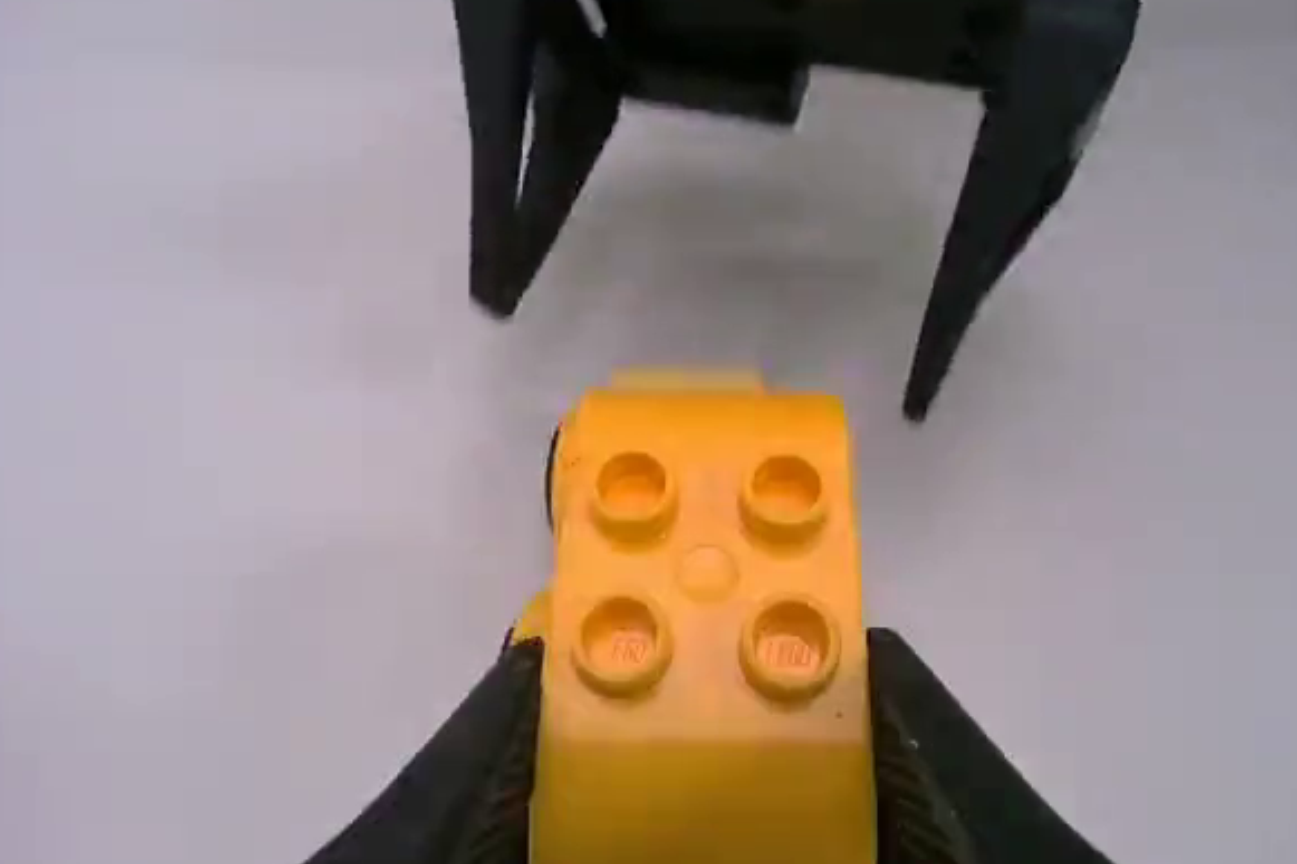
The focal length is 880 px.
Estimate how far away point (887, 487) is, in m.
0.213
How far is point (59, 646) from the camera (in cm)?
19.9
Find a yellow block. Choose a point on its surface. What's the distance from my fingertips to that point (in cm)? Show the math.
Where the fingertips would meet: pixel (706, 684), depth: about 9.5 cm
Yellow block: pixel (706, 722), depth: about 8.2 cm
Ahead = object depth - fingertip depth = 8.2 - 9.5 = -1.3 cm
Right of the fingertips: about 0.0 cm
Down from the fingertips: about -0.1 cm
Total distance = sqrt(ahead^2 + right^2 + down^2) = sqrt((-1.3)^2 + 0.0^2 + (-0.1)^2) = 1.3 cm
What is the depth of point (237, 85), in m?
0.341
